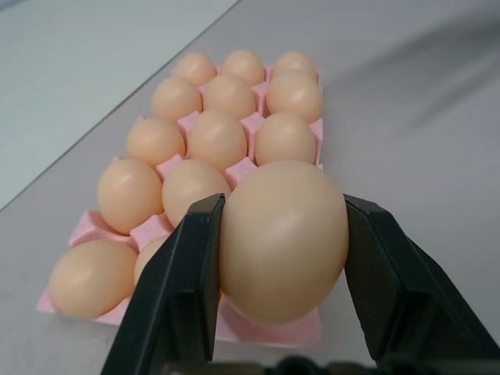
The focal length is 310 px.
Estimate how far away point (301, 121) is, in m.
0.19
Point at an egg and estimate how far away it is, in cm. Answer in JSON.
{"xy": [283, 238], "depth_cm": 7.8}
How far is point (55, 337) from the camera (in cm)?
15.9
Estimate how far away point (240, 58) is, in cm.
24.7
